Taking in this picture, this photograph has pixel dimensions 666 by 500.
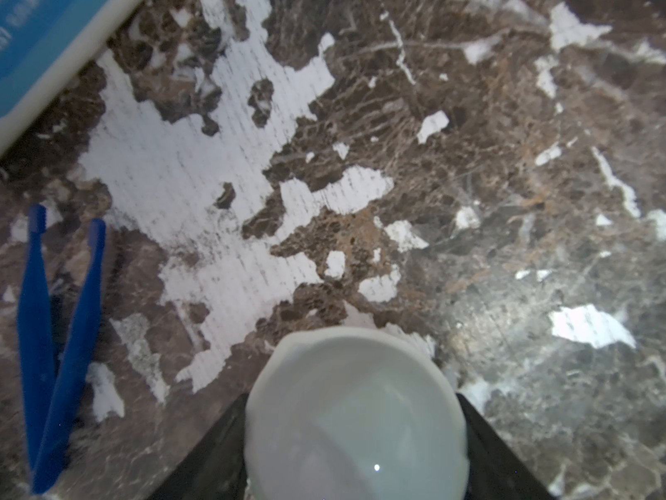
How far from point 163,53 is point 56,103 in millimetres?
46

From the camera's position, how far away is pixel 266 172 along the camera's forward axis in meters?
0.100

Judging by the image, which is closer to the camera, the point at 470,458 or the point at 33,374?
the point at 470,458

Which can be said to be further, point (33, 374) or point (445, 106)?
point (33, 374)

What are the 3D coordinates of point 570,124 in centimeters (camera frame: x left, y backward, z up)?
(-7.5, -8.4, 3.7)

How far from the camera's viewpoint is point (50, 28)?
0.084 metres

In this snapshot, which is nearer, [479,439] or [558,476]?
[479,439]

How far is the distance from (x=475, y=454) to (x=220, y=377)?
0.294 feet

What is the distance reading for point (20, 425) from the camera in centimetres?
12.7

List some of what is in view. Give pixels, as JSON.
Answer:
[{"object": "small round white bowl", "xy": [355, 432]}]

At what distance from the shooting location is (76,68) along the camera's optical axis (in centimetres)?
10.2

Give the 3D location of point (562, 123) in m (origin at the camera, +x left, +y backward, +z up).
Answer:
(-0.073, -0.085, 0.037)

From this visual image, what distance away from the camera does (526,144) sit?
0.087 m

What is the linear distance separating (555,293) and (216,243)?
0.120m

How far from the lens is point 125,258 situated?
112 mm

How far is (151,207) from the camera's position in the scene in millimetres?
108

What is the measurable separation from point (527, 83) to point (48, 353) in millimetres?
196

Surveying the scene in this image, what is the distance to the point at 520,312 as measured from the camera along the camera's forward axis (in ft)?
0.302
